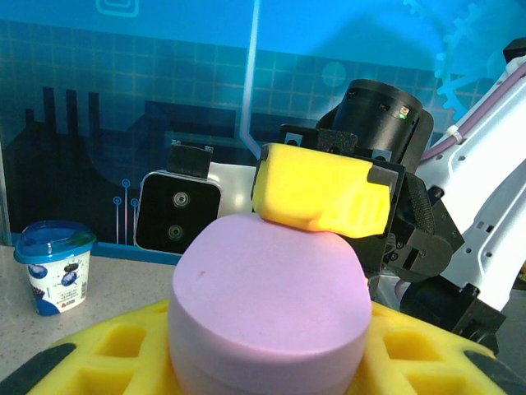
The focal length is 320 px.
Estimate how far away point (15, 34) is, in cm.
57.5
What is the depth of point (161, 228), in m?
0.167
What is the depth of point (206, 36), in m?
0.571
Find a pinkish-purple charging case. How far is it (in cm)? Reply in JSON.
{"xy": [269, 312], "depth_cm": 5.8}
